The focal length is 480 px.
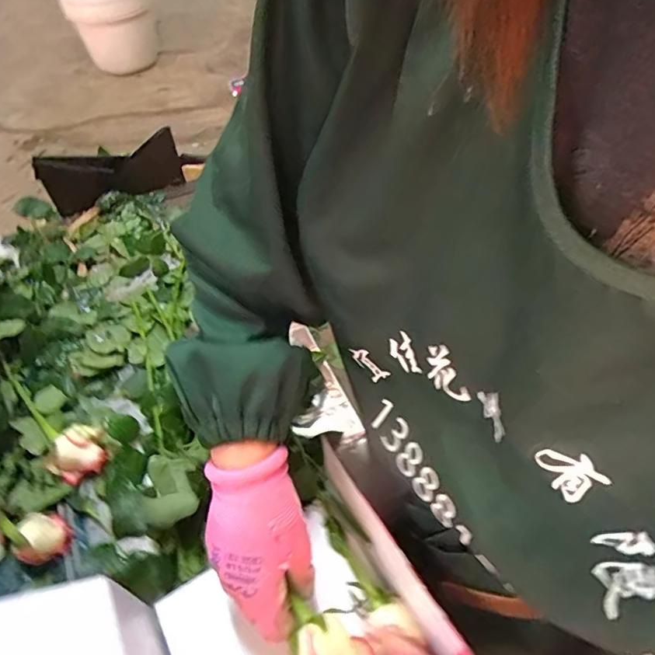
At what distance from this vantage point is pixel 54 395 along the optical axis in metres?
0.63

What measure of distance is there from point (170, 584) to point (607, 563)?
1.432 feet

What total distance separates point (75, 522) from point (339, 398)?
1.130 ft

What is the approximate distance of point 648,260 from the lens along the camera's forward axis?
0.520ft

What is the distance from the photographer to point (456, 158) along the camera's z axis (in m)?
0.20

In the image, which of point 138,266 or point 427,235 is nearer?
point 427,235

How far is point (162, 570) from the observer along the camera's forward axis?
0.50 meters

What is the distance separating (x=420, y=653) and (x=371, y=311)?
0.808ft

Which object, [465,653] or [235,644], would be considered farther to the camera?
[235,644]

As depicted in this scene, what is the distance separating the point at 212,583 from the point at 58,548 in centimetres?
20.3

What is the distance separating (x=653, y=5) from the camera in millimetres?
128

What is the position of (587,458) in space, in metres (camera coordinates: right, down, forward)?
(0.109, 0.054, 0.208)

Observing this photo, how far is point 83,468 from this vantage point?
0.57 m

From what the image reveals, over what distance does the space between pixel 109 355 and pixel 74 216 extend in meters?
0.36

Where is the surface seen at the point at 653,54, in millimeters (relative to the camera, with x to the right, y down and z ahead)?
(89, -75, 132)

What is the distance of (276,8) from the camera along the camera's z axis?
231 mm

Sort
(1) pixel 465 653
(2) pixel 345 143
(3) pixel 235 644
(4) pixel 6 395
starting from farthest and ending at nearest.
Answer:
(4) pixel 6 395 → (3) pixel 235 644 → (1) pixel 465 653 → (2) pixel 345 143

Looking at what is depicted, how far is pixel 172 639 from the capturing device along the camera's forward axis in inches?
16.06

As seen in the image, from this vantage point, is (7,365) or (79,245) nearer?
(7,365)

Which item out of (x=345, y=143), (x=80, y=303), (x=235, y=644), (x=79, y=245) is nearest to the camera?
(x=345, y=143)

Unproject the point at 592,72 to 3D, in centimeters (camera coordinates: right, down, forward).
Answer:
(8.1, -7.8, 14.7)

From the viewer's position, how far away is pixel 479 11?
0.16m

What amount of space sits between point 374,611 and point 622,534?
251 mm
